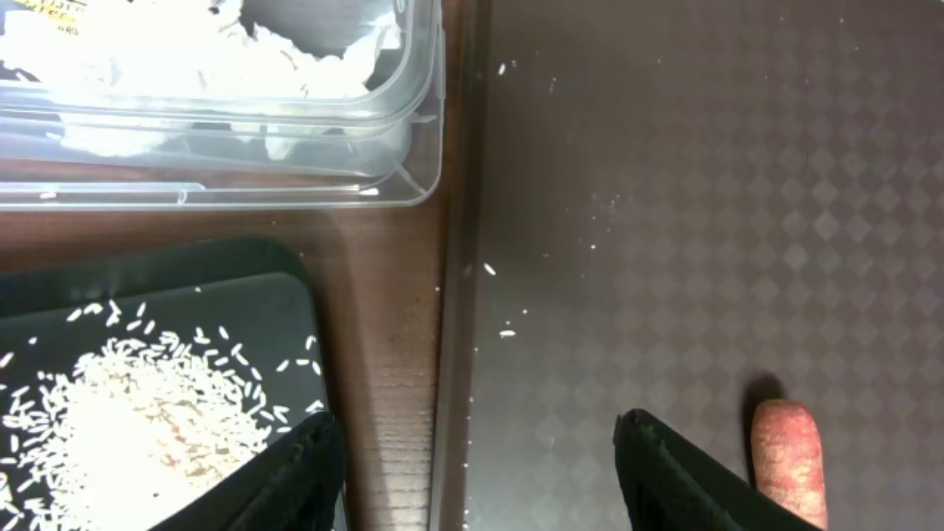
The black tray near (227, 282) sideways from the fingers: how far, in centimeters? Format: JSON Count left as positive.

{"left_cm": 11.1}

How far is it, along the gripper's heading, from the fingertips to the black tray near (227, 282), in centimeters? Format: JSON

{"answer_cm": 11.9}

